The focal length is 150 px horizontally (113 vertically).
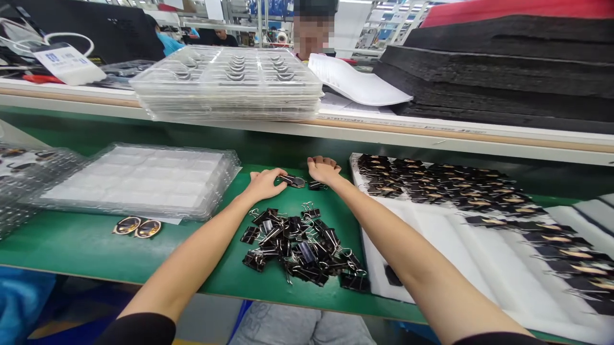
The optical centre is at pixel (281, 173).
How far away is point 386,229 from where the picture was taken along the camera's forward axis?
0.234 meters

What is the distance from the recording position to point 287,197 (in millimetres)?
407

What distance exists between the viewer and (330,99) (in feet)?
1.064

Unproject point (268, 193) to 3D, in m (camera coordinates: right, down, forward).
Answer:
(-0.031, 0.066, 0.374)

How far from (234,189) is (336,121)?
0.329 metres

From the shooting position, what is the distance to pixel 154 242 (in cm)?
30.9

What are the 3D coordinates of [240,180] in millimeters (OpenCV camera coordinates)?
(-120, 28, 445)

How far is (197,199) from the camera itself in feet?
1.103

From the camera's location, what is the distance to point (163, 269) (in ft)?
0.735

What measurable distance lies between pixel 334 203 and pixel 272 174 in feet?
0.662

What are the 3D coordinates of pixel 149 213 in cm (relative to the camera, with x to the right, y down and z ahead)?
(-28.5, 11.6, 32.6)

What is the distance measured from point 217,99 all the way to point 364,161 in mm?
438

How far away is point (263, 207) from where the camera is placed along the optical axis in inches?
14.85

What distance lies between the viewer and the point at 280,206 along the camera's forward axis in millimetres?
384

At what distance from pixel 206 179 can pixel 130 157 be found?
9.48 inches

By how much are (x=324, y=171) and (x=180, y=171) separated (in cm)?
37.8

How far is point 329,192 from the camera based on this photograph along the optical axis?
1.428 feet

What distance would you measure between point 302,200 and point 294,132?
0.234 m
